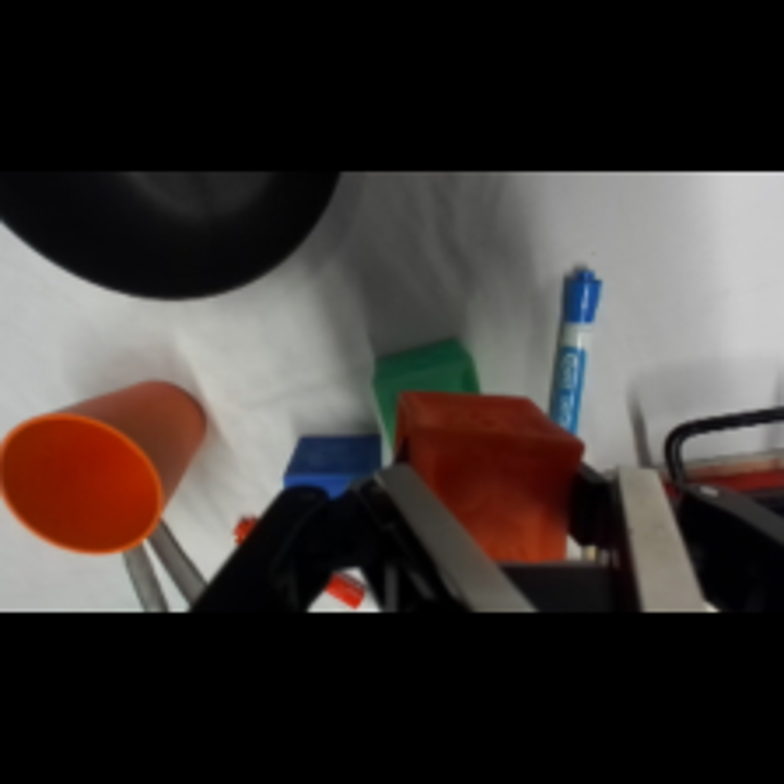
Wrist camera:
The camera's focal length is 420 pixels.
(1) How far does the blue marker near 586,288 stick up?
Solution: Approx. 1.6 centimetres.
